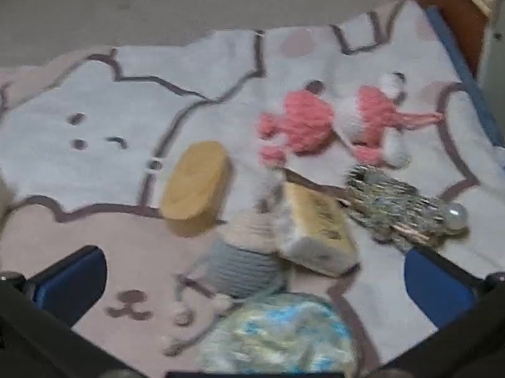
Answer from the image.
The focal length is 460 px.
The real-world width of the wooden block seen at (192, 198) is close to 5cm.
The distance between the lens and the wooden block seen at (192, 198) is 36cm.
